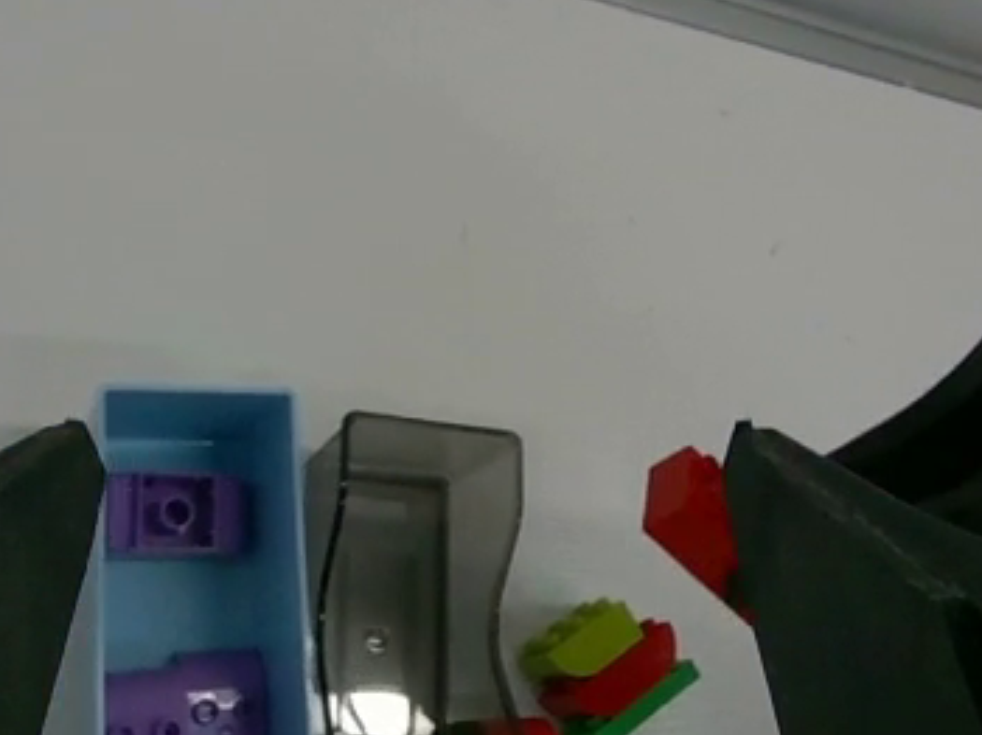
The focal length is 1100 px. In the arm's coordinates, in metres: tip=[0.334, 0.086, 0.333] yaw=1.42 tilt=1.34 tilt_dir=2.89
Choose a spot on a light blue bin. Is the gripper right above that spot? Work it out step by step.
Light blue bin: at (200, 416)
Going straight down, the gripper lands at: (127, 697)
Gap right in the image ~ 0.015 m
Gap up in the image ~ 0.106 m
Image right, in the arm's axes = (cos(yaw), sin(yaw)) = (cos(1.42), sin(1.42)) = (0.150, 0.989)
Image up, in the arm's axes = (-sin(yaw), cos(yaw)) = (-0.989, 0.150)
Move = gap right * image right + gap up * image up = 0.015 * (0.150, 0.989) + 0.106 * (-0.989, 0.150) = (-0.103, 0.031) m
New position = tip + move = (0.334, 0.086) + (-0.103, 0.031) = (0.231, 0.117) m
Distance to move = sqrt((-0.103)**2 + 0.031**2) = 0.108 m
Lined up (within 0.02 m)? 0.108 >= 0.02, so no
